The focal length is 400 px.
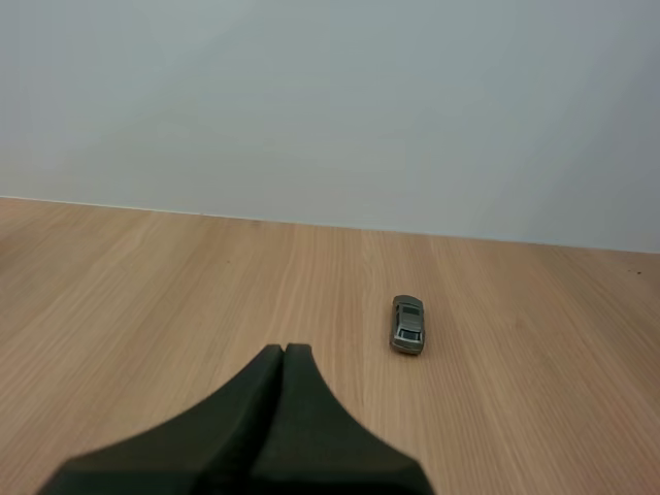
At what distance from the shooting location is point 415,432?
0.951 ft

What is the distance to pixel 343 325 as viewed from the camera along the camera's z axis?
0.38m

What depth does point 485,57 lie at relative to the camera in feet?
1.44

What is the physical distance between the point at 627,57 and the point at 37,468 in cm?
64.7

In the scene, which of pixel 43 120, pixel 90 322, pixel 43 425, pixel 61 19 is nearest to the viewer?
pixel 43 425

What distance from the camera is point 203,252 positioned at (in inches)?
18.65

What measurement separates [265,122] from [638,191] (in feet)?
1.62

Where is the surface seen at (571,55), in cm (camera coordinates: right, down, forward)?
(26.4, -21.7, 43.6)

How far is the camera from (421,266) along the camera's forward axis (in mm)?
485

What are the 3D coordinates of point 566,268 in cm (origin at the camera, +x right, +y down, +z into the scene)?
(30.1, 2.2, 51.0)

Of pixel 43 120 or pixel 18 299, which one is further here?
pixel 43 120

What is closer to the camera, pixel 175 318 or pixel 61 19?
pixel 175 318

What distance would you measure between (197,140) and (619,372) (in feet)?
1.70

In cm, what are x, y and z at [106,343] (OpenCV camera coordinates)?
(-19.5, 8.0, 34.3)

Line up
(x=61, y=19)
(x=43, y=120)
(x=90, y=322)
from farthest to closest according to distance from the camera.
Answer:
(x=43, y=120)
(x=61, y=19)
(x=90, y=322)

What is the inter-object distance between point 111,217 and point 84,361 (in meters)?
0.26

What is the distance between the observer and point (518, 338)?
1.275 feet

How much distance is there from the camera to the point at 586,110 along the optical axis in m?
0.47

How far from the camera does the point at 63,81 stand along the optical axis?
465 millimetres

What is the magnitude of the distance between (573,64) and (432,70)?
15.7 centimetres

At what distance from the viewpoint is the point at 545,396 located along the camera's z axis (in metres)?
0.33

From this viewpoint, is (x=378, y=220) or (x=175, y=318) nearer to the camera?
(x=175, y=318)

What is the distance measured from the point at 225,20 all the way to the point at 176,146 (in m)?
0.16
